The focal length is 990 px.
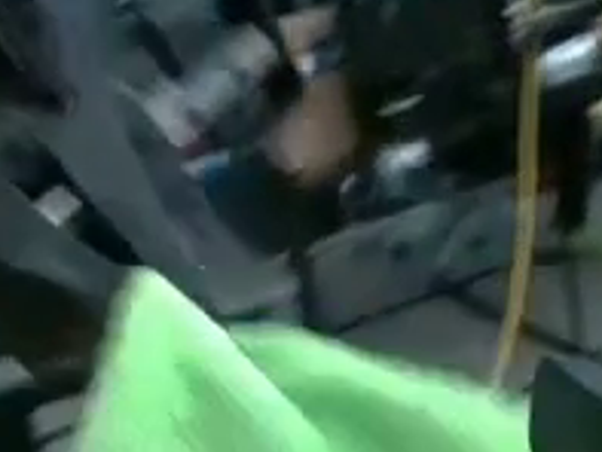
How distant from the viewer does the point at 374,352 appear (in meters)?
3.263

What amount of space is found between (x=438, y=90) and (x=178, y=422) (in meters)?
2.633

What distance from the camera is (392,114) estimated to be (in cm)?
275.2

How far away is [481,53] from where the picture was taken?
2.786 metres

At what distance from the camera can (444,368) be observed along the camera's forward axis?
10.062 feet

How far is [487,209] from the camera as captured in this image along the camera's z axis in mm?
3535

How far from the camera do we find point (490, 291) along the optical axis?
3525 millimetres

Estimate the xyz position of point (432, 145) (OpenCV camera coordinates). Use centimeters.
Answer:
(35.8, -22.7, 286.0)

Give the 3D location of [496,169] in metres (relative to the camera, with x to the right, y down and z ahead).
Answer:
(0.581, -0.171, 3.118)

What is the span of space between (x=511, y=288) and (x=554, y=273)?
214 millimetres

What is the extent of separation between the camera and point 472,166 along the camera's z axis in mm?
3052

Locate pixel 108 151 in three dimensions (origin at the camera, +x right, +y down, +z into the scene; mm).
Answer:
(-53, -20, 269)

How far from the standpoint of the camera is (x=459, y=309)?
3.441 metres

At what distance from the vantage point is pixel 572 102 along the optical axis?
3265 millimetres
